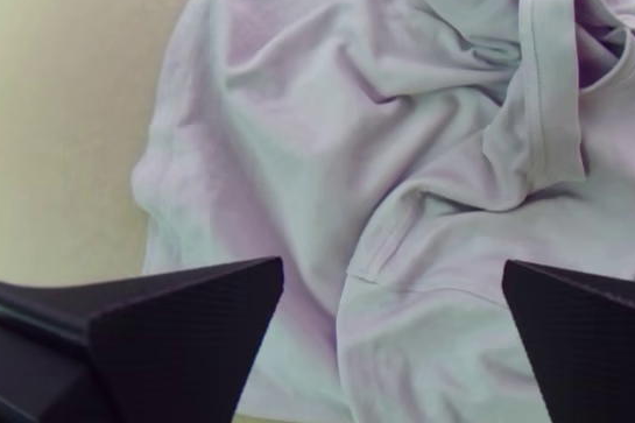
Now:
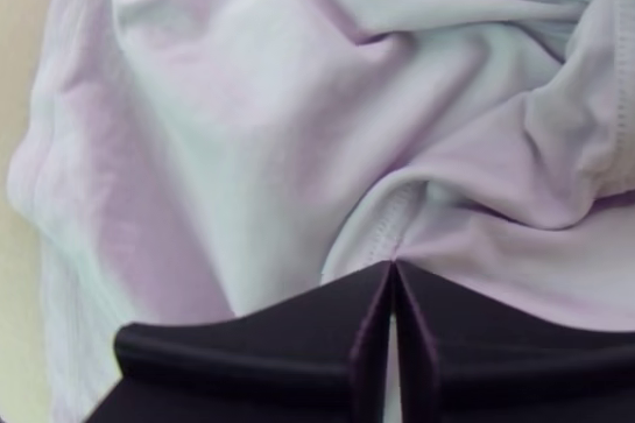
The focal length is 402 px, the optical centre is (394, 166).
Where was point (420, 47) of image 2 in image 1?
[415, 104]
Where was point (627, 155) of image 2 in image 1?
[538, 158]
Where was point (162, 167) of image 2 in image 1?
[255, 177]
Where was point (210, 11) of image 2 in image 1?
[287, 81]
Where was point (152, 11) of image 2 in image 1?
[249, 79]
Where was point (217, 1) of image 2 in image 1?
[290, 76]
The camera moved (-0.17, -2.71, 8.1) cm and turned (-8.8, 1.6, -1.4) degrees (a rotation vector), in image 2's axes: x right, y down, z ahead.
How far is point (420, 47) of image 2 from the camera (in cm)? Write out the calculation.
Same point in image 1: (415, 104)
Lens distortion: small
Without the rotation = (415, 104) rotated by (8.8, -1.6, 1.4) degrees = (407, 39)
Shift in x = 407 - 420 = -13 px
Pixels from centre = 407 - 394 = 13 px
Depth = (focal length * move right - pixels from centre * move ahead) / shift = (402 * (-0.17) - 13 * 8.1) / (-13) = (-68.34 - 105.3) / (-13) = -173.64 / (-13) = 13.4 cm
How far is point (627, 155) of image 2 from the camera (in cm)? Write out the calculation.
Same point in image 1: (538, 158)
Lens distortion: too large to triangulate
Depth ~ 9.8 cm
